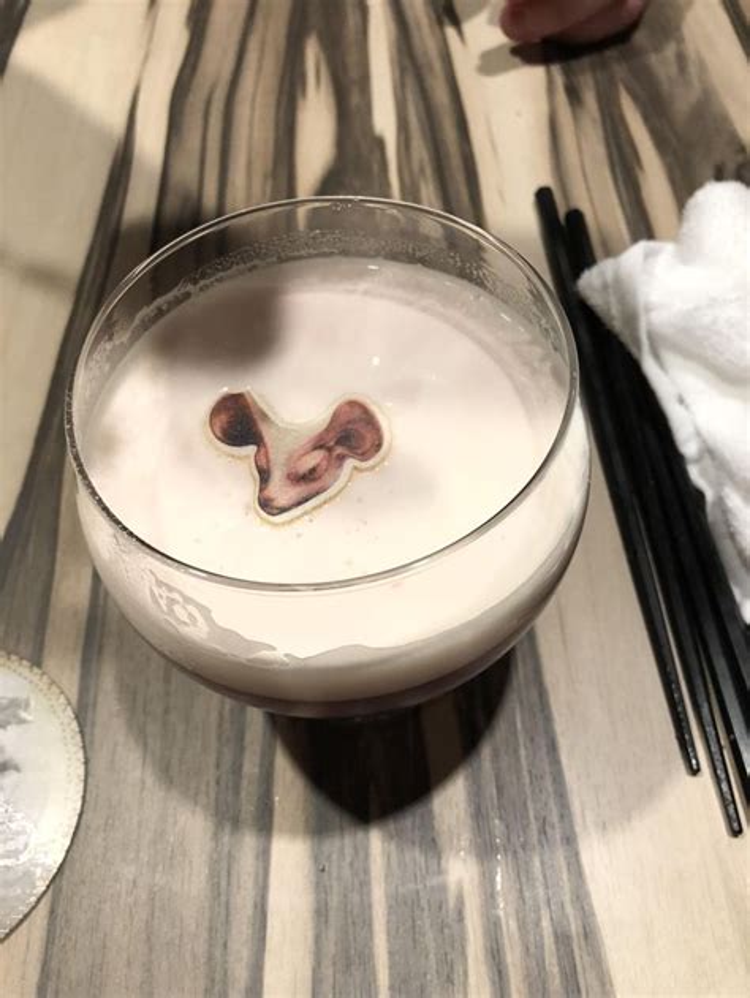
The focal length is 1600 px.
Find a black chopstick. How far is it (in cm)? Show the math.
Pixel: (617, 478)
Edges: (541, 189), (693, 772)
Size in the image = sqrt((693 - 541)**2 + (772 - 189)**2) = 602 px
Actual size ~ 15.0 cm
Distance from the camera = focal length * actual size / size in the image = 1600 * 15.0 / 602 = 39.9 cm
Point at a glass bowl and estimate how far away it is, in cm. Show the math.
Pixel: (383, 606)
Edges: (331, 198), (355, 710)
Size in the image = sqrt((355 - 331)**2 + (710 - 198)**2) = 513 px
Actual size ~ 10.3 cm
Distance from the camera = focal length * actual size / size in the image = 1600 * 10.3 / 513 = 32.1 cm
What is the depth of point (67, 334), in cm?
44.7
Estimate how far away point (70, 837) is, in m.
0.36
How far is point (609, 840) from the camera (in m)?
0.35
